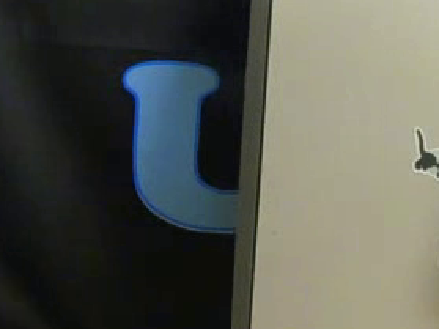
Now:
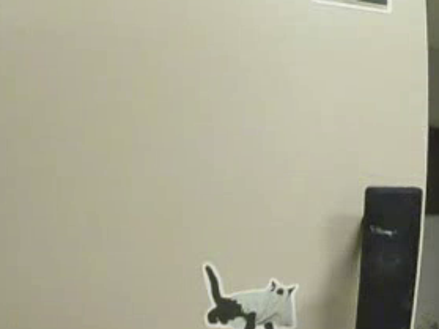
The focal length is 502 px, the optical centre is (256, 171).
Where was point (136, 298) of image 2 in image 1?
[370, 151]
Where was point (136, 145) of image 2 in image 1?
[377, 54]
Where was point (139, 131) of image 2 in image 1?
[379, 45]
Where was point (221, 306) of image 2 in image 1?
[423, 160]
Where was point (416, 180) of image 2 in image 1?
out of view
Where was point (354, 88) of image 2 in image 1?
out of view
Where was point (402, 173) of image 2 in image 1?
out of view
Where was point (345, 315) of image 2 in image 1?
out of view
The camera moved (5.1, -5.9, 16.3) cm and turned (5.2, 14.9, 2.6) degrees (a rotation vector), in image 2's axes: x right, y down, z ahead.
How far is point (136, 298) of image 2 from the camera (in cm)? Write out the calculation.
Match in image 1: (370, 151)
Lens distortion: too large to triangulate
Depth ≈ 25.3 cm
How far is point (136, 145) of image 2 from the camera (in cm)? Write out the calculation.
Match in image 1: (377, 54)
Lens distortion: too large to triangulate
Depth ≈ 25.1 cm
